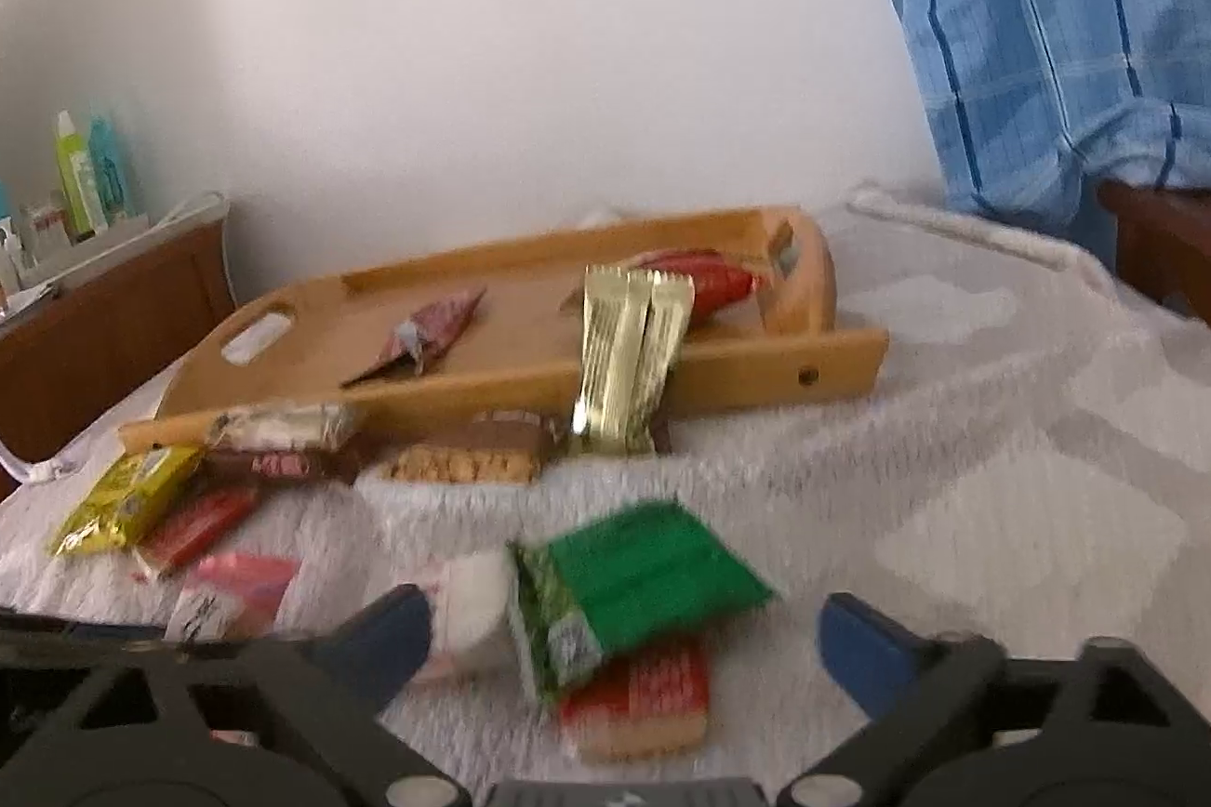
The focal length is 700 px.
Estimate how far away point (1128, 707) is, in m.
0.066
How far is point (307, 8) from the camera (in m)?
0.630
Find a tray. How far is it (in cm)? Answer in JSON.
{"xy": [772, 349], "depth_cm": 24.8}
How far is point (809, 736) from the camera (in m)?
0.147
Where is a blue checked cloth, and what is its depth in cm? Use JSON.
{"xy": [1138, 9], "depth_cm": 35.2}
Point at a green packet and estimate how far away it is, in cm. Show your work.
Location: (647, 572)
Edges: (512, 631), (716, 538)
Size in the image = √((716 − 512)² + (631 − 538)²) = 224 px
Physical size ≈ 5.7 cm
Depth = focal length × physical size ÷ size in the image = 700 × 5.7 ÷ 224 = 17.8 cm
